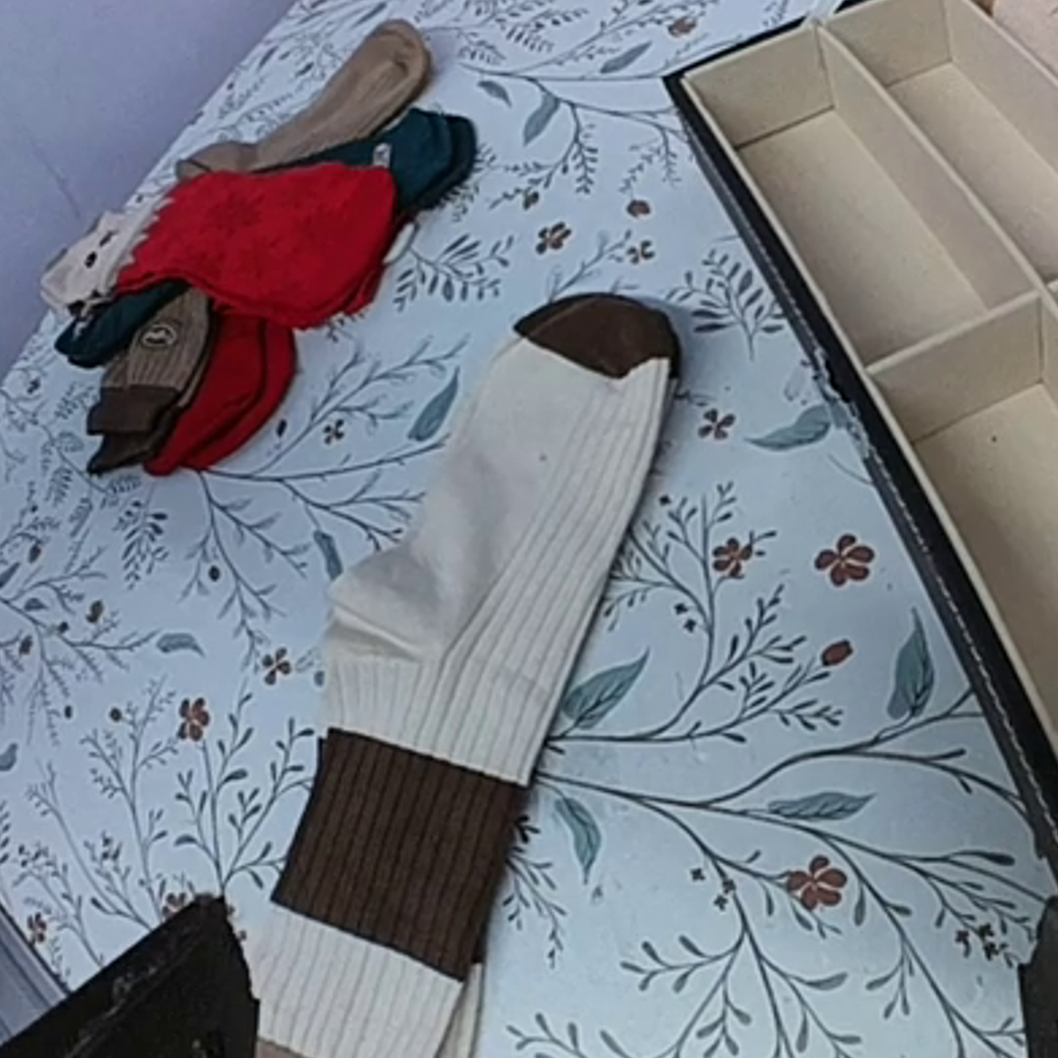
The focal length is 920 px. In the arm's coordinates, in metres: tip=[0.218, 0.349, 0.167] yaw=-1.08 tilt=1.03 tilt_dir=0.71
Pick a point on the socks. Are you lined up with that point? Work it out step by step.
Socks: at (469, 653)
Spot straight below the gripper: (846, 962)
Offset right in the image ≈ -0.108 m
Offset up in the image ≈ 0.102 m
Image right, in the arm's axes = (cos(yaw), sin(yaw)) = (cos(-1.08), sin(-1.08)) = (0.471, -0.882)
Image up, in the arm's axes = (-sin(yaw), cos(yaw)) = (0.882, 0.471)
Move = offset right × image right + offset up × image up = -0.108 × (0.471, -0.882) + 0.102 × (0.882, 0.471) = (0.039, 0.143) m
Goal = tip + move = (0.218, 0.349) + (0.039, 0.143) = (0.257, 0.492) m
Distance to move = √(0.039² + 0.143²) = 0.148 m
Lined up (within 0.02 m)? 0.148 ≥ 0.02, so no
